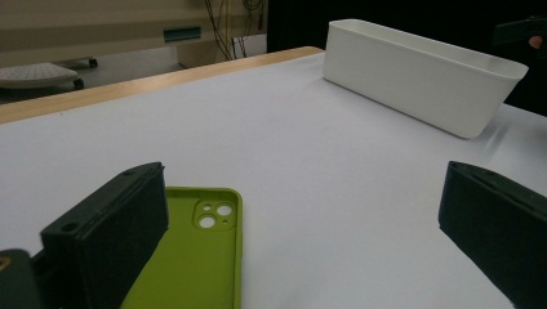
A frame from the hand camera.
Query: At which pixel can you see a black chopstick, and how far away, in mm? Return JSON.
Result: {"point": null, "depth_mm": null}
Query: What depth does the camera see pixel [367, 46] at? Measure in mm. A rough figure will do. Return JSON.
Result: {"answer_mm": 422}
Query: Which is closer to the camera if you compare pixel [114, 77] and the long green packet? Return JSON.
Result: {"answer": null}
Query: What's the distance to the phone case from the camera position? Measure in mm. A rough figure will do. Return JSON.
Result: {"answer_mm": 197}
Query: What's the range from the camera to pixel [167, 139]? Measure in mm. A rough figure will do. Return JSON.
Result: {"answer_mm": 310}
